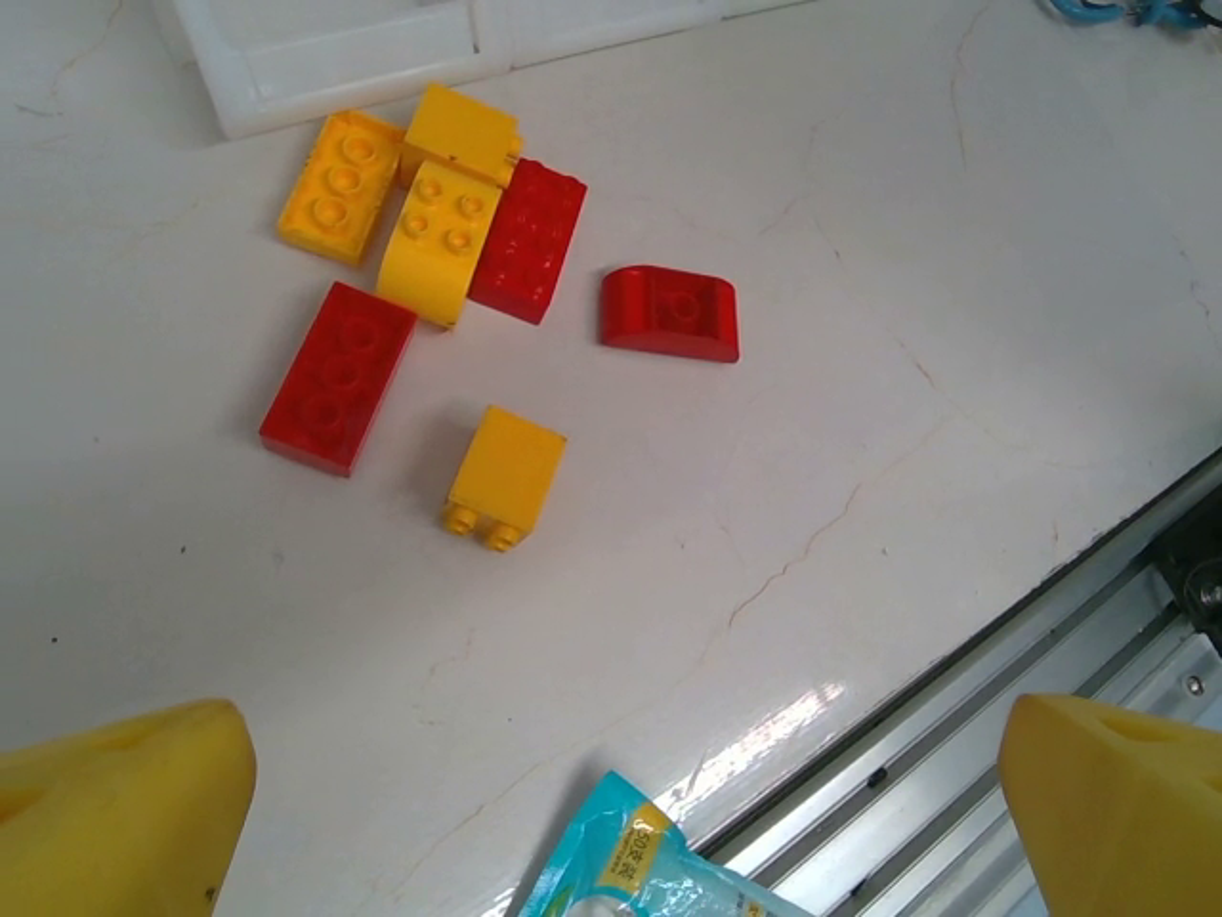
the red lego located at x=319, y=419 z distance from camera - 0.26 m
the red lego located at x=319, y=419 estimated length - 0.06 m
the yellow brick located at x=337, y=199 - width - 0.03 m
